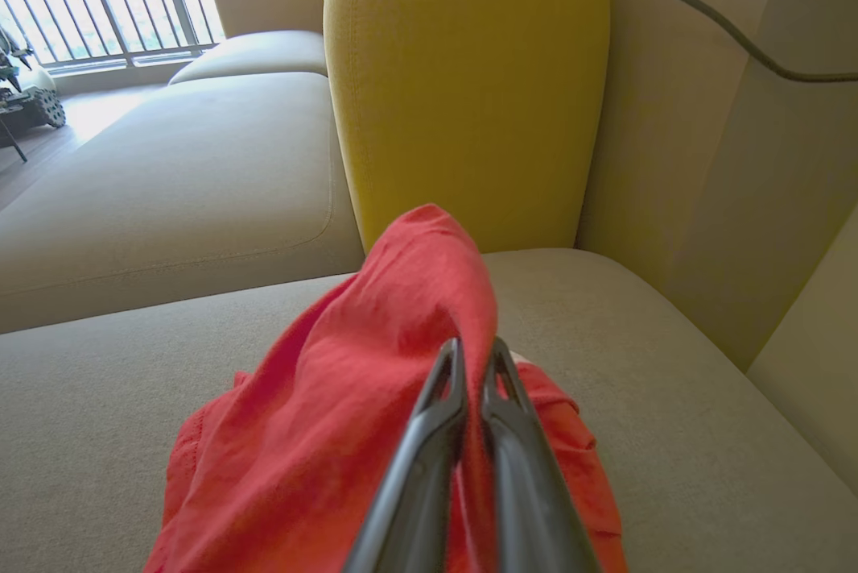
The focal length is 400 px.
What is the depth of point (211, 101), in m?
0.992
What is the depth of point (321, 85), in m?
1.156
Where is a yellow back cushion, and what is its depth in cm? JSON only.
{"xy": [467, 114], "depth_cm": 42.0}
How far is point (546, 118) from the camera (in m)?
0.429
